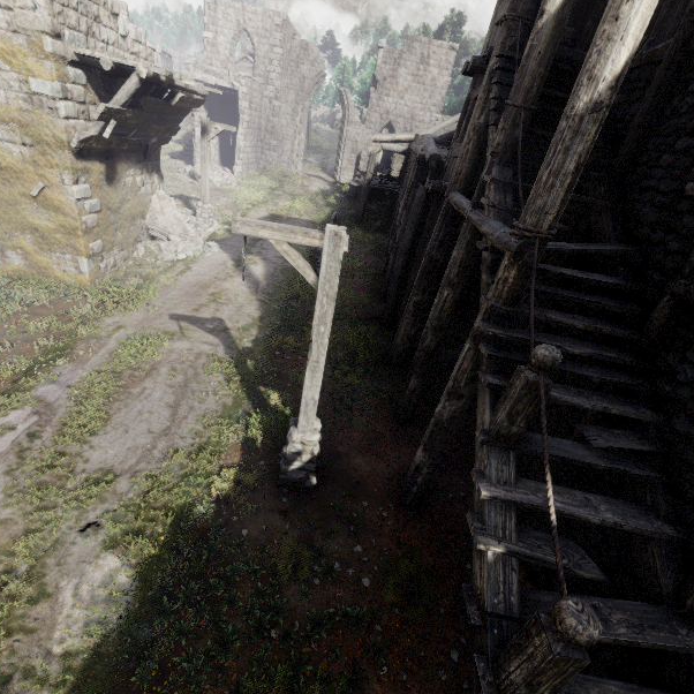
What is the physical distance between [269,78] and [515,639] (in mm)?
35780

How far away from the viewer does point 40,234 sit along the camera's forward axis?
36.8 ft

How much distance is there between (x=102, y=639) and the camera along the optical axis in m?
4.65

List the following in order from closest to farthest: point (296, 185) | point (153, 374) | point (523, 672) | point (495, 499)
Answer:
1. point (523, 672)
2. point (495, 499)
3. point (153, 374)
4. point (296, 185)

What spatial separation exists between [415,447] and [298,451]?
9.86 feet

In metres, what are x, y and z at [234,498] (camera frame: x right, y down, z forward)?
(-2.01, 2.72, 6.68)

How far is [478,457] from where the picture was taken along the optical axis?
439 cm

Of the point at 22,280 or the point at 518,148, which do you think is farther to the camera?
the point at 22,280

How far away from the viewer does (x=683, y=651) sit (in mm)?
3488

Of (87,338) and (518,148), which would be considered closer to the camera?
(518,148)

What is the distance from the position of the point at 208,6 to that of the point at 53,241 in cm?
2702

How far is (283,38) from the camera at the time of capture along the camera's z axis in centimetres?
2769

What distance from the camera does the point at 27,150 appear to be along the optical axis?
10.2 meters

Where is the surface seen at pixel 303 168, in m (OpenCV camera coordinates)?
(-3.93, -16.38, 33.82)

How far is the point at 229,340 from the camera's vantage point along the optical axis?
418 inches

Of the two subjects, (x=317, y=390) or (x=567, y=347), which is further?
(x=317, y=390)

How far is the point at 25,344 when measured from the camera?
9.34 m

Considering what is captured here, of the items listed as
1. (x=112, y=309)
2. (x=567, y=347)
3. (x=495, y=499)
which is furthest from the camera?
(x=112, y=309)

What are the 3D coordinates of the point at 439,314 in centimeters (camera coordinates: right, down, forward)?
(193, -68, 758)

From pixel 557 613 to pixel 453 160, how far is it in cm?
997

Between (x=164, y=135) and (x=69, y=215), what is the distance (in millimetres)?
5481

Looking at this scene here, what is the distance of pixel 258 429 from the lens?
800 cm

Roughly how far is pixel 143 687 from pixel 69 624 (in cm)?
124
